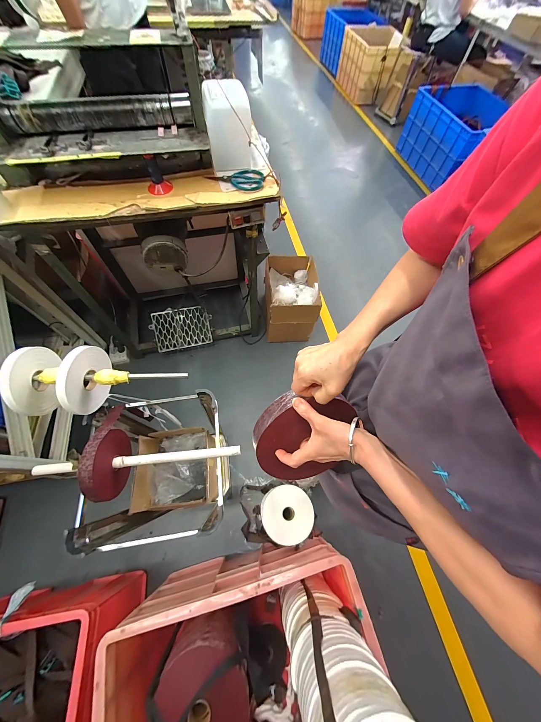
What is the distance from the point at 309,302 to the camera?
4.252ft

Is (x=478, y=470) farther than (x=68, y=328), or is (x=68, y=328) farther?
(x=68, y=328)

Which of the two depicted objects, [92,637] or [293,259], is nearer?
[92,637]

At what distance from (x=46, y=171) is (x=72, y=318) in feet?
1.810

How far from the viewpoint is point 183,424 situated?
106.4 centimetres

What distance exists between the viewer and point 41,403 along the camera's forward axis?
464mm

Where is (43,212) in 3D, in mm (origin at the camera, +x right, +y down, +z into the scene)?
(-593, -387, 629)

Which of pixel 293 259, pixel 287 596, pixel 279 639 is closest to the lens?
pixel 287 596

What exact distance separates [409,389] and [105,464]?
717mm

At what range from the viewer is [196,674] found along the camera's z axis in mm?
476

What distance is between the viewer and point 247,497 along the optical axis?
1.049 m

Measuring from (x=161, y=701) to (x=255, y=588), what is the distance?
0.232 meters

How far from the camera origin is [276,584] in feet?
1.966

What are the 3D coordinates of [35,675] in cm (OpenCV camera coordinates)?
(-68.1, 91.0, 69.7)

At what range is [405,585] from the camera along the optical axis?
1019 millimetres

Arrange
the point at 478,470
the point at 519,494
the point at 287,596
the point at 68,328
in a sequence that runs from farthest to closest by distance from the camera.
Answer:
the point at 68,328 → the point at 287,596 → the point at 478,470 → the point at 519,494

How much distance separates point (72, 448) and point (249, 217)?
46.92 inches

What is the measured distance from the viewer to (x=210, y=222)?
3.833 ft

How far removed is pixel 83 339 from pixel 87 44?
3.207ft

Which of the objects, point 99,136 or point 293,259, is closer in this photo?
point 99,136

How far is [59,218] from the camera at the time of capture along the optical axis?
0.626 meters

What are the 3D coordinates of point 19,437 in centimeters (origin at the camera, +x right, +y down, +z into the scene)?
(-79.5, 24.2, 76.2)

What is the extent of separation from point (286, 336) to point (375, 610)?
4.054 feet
